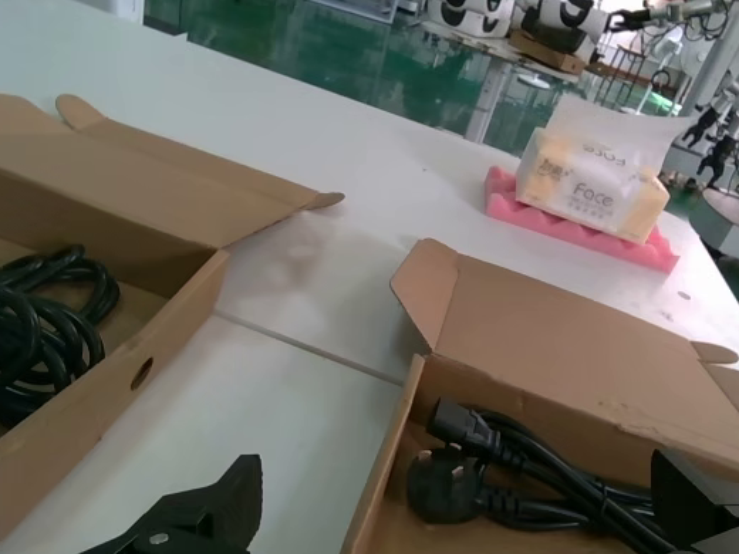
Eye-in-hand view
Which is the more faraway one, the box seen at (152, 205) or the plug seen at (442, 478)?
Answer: The box.
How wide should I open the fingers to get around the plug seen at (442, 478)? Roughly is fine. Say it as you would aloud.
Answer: Four centimetres.
